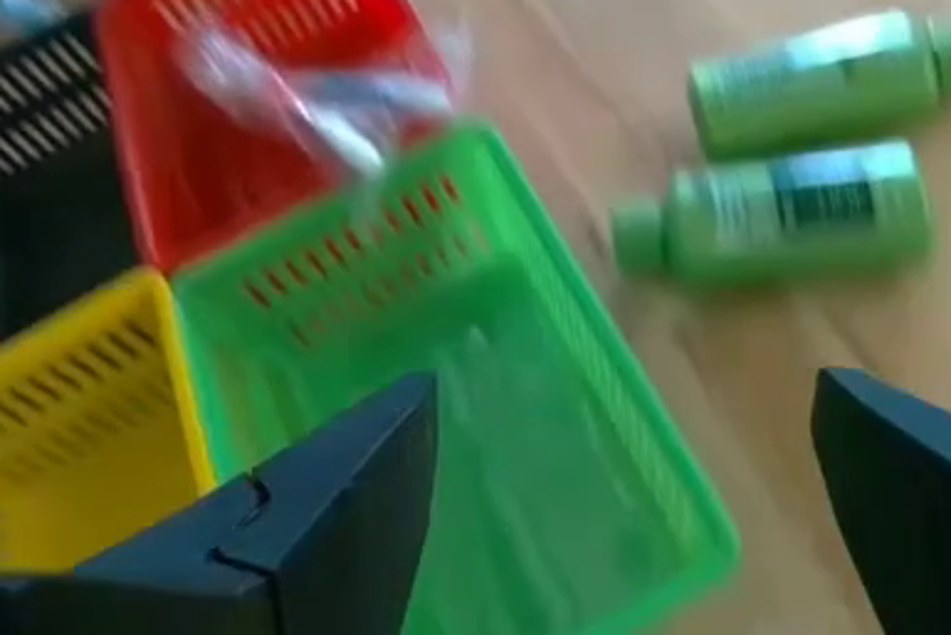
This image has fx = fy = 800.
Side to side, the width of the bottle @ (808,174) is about 1.5 inches.
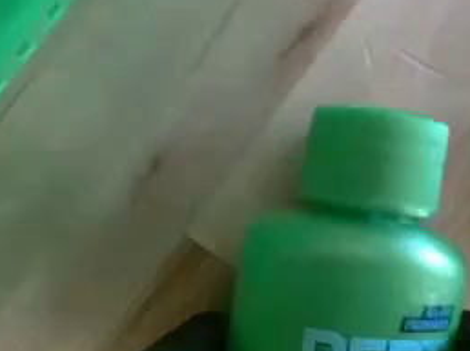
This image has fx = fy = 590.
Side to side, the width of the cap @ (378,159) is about 0.6 inches.
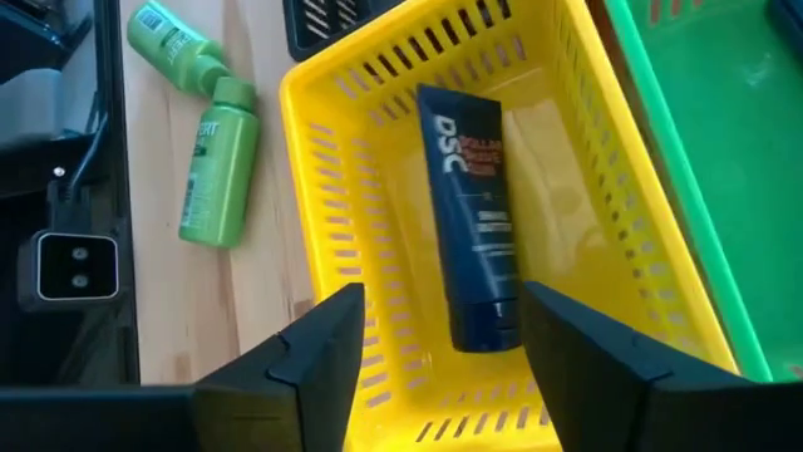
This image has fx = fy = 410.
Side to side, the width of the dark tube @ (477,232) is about 1.2 inches.
